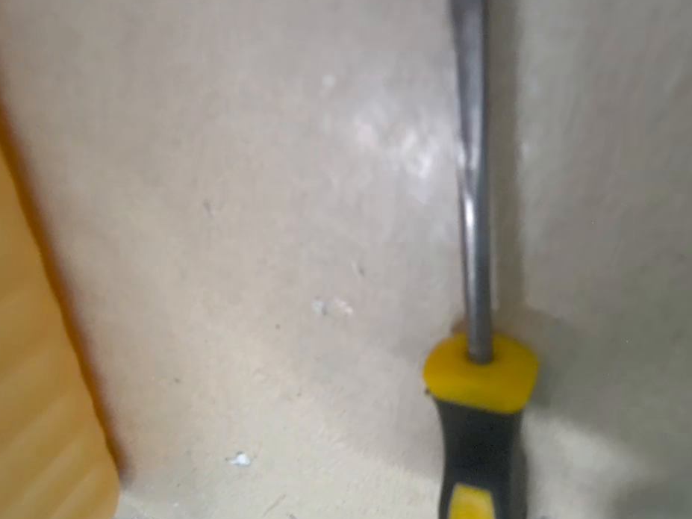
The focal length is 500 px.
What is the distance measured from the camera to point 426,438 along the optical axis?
9.8 centimetres

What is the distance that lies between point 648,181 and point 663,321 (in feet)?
0.063

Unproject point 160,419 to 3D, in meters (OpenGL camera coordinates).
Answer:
(-0.048, -0.041, -0.147)

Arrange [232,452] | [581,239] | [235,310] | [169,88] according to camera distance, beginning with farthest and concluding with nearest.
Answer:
[232,452], [235,310], [169,88], [581,239]

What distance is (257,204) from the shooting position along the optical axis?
90mm

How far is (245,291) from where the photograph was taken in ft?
0.336

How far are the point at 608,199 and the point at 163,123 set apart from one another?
0.069 m

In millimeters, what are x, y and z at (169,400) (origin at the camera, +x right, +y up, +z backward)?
(-43, -34, -139)

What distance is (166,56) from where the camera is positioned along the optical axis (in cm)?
8.4

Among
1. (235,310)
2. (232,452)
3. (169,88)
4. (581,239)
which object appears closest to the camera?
(581,239)

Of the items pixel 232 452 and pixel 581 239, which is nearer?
pixel 581 239

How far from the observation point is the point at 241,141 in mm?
85

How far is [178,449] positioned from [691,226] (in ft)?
0.469

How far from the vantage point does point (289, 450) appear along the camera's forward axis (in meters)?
0.126

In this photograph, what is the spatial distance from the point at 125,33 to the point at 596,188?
6.9 centimetres

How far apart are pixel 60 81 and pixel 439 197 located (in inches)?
2.56

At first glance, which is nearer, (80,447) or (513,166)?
(513,166)

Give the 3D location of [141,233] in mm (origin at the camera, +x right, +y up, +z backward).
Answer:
(-37, 4, -108)

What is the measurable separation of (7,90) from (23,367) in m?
0.051

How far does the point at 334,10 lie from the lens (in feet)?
0.220

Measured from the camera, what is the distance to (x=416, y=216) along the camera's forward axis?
0.075 metres

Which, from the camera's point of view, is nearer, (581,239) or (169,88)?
(581,239)

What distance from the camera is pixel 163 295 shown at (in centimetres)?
11.6
